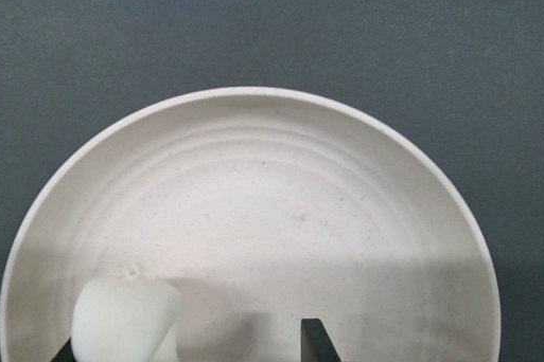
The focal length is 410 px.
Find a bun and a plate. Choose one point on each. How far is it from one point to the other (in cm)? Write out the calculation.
Bun: at (127, 357), depth ≈ 12.7 cm
Plate: at (310, 214), depth ≈ 17.9 cm
Difference in the image plane ≈ 7.9 cm
Depth difference = 17.9 − 12.7 = 5.2 cm
Distance = √(difference in the image plane² + depth difference²) = √(7.9² + 5.2²) = 9.5 cm
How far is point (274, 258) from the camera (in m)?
0.183
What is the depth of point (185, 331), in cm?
18.9
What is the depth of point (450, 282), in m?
0.165
